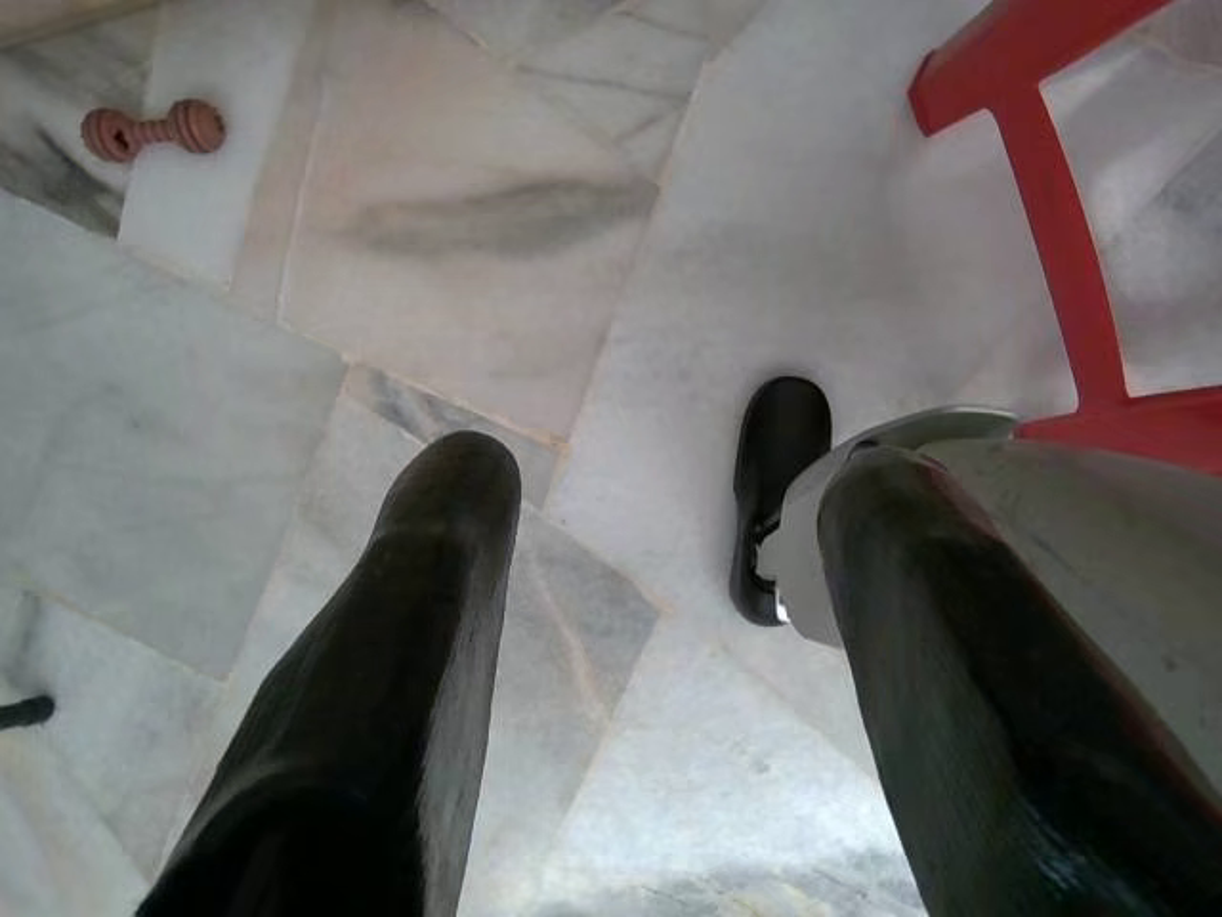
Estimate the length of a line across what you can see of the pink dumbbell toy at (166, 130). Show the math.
Physical span ≈ 11.9 cm
Endpoints: (83, 138), (224, 125)
Apparent span = √((224 - 83)² + (138 - 125)²) = 142 px
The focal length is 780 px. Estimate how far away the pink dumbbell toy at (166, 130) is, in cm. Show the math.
Distance from the camera = focal length × physical span / apparent span = 780 × 11.9 / 142 = 65.4 cm
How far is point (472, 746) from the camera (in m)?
0.081
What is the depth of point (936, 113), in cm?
57.0
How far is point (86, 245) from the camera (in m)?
0.669
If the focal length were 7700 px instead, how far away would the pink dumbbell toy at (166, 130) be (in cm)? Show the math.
Distance from the camera = focal length × physical span / apparent span = 7700 × 11.9 / 142 = 645.3 cm
